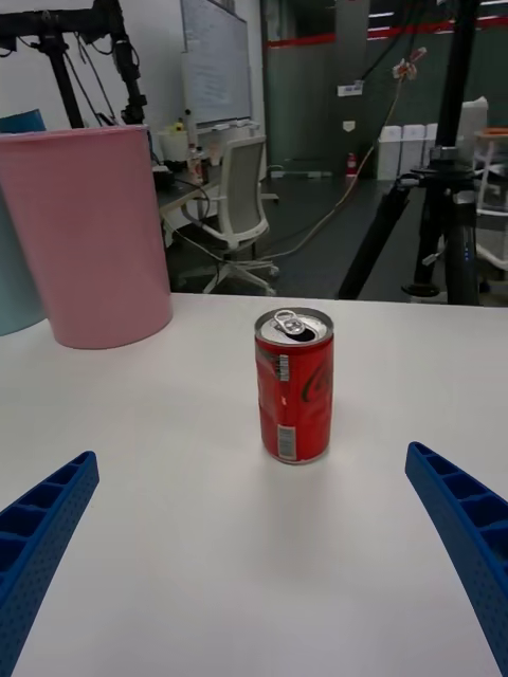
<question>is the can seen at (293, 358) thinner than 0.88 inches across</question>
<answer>No.</answer>
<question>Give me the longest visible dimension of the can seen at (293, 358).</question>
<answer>4.4 inches.</answer>
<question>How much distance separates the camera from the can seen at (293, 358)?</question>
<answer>10.1 inches.</answer>
